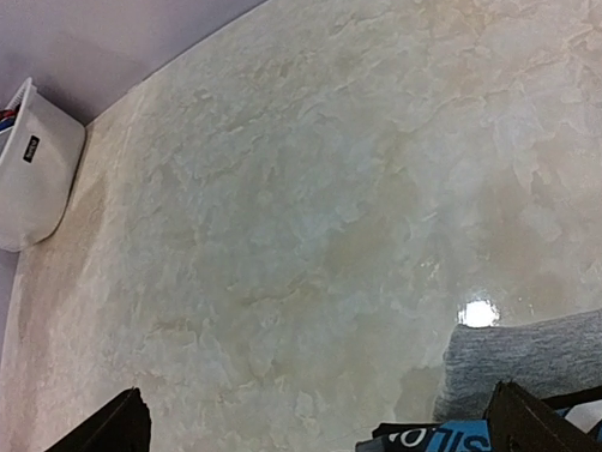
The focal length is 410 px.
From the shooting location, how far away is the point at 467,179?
230 mm

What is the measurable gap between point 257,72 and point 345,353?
0.290 meters

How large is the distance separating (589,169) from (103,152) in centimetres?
61.8

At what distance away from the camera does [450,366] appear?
16.3 cm

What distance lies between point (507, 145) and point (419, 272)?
0.305 ft

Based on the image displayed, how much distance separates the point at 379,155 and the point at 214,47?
0.318 metres

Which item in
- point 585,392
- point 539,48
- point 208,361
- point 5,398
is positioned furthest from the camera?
point 5,398

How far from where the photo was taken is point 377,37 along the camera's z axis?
313mm

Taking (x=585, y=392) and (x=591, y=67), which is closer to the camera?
(x=585, y=392)

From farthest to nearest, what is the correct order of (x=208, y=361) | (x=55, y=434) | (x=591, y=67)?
(x=55, y=434), (x=208, y=361), (x=591, y=67)

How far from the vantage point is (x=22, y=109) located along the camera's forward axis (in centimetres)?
52.6

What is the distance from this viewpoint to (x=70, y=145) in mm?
619

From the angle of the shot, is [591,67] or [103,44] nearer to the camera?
[591,67]

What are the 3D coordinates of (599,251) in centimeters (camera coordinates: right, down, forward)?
(15.1, 1.5, 17.0)

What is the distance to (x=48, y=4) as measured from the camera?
0.458 m

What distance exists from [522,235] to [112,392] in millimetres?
398

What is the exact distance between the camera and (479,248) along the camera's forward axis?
212 mm

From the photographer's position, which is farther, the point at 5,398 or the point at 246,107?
the point at 5,398

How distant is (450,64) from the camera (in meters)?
0.261

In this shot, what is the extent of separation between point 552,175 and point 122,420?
22.7cm

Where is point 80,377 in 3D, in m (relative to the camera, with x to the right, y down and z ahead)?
(-0.265, 0.184, 0.422)

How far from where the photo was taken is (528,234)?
7.78 inches

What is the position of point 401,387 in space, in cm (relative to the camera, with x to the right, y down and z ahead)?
(5.5, 9.1, 21.3)
